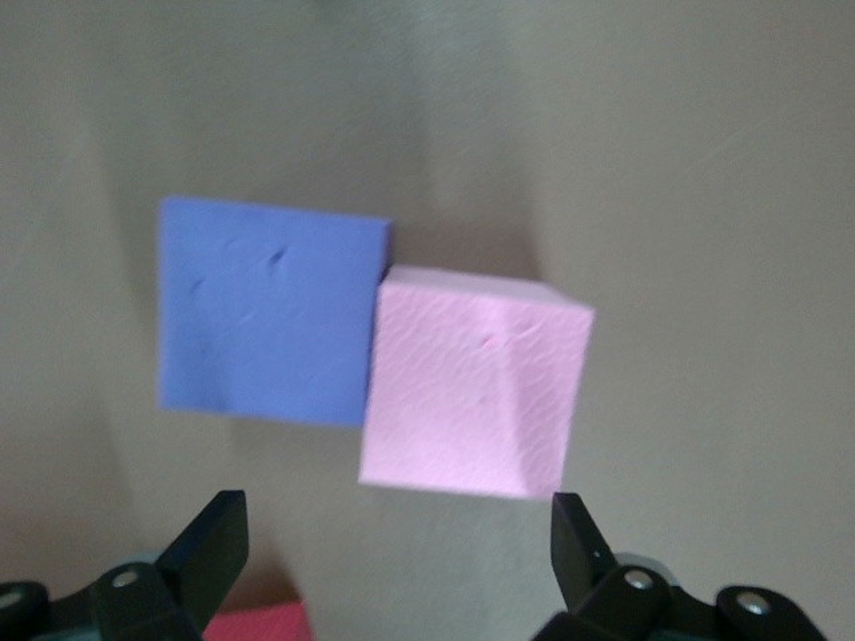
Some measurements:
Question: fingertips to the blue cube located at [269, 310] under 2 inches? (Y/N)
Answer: N

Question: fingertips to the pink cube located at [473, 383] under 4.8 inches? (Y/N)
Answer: Y

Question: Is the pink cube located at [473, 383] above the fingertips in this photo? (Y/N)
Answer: Y

